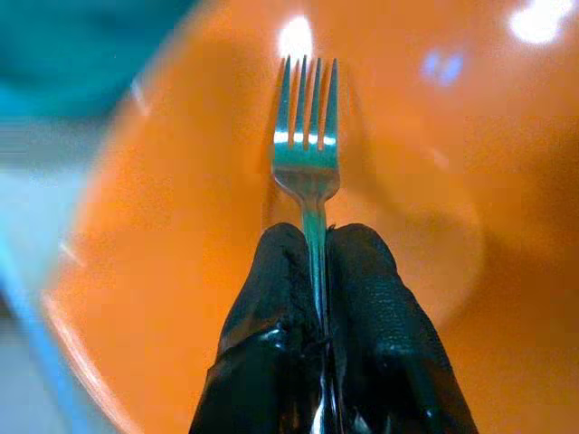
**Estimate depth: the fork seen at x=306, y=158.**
Approximately 140 millimeters

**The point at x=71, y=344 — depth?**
Approximately 102 millimeters

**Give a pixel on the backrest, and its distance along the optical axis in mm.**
I can't tell, because I don't see any backrest.

